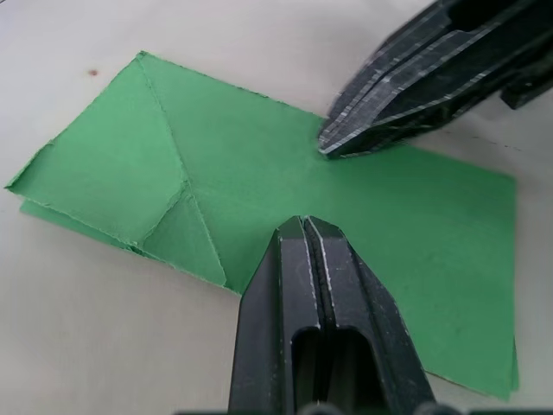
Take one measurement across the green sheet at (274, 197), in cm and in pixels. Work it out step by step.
Physical size ≈ 15.3 cm
Edge pixels: (77, 119), (512, 292)
Size in pixels = √((512 - 77)² + (292 - 119)²) = 468 px
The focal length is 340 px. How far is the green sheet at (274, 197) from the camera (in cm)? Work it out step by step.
Distance = focal length × physical size / size in pixels = 340 × 15.3 / 468 = 11.1 cm
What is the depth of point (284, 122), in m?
0.12
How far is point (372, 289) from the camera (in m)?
0.07
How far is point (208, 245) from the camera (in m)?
0.10
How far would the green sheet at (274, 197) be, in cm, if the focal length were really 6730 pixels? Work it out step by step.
Distance = focal length × physical size / size in pixels = 6730 × 15.3 / 468 = 220.0 cm
